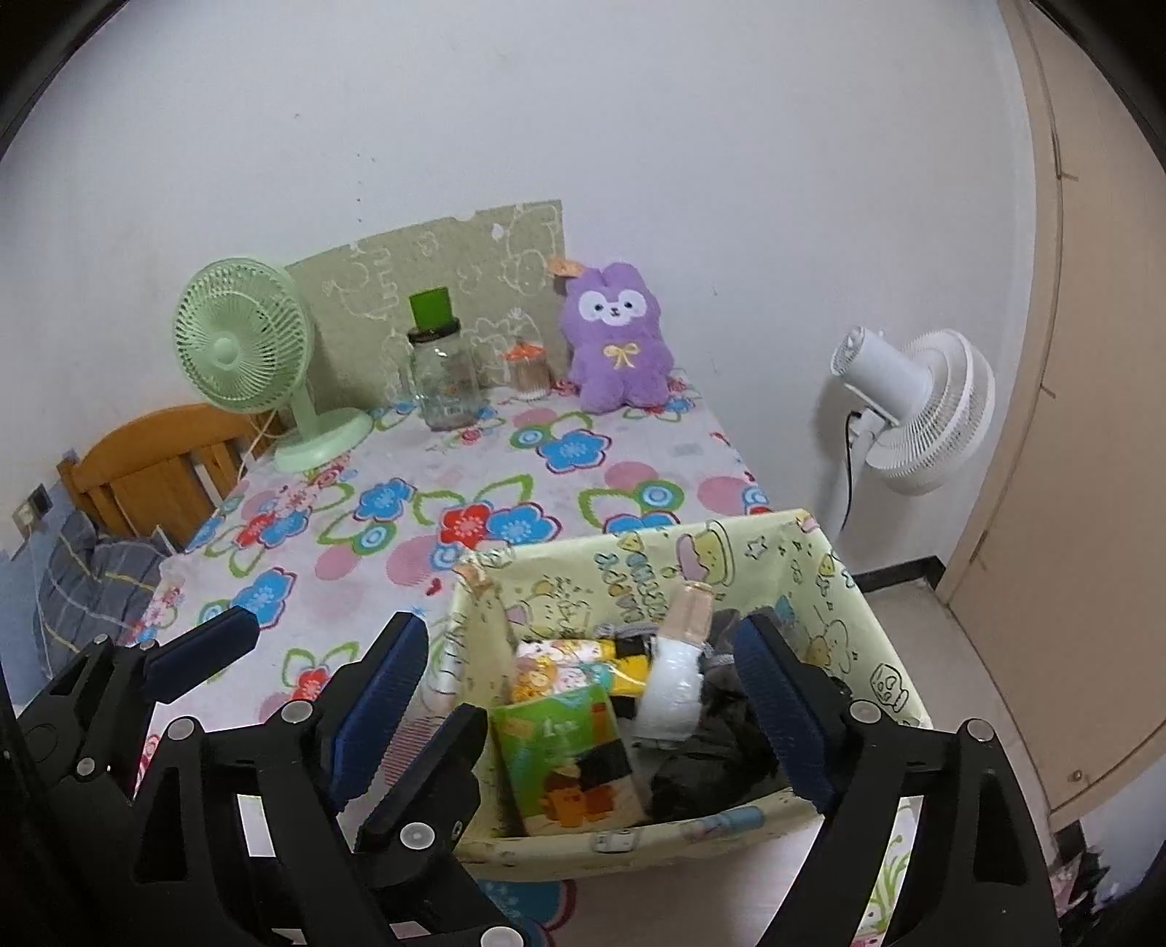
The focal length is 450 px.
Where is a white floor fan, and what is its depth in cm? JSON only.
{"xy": [929, 395], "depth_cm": 51.2}
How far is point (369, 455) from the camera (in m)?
0.561
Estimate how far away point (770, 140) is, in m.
0.476
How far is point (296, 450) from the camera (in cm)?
56.8
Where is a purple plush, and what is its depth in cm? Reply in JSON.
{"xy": [621, 360], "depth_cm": 54.7}
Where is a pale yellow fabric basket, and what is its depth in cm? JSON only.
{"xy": [556, 590], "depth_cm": 24.3}
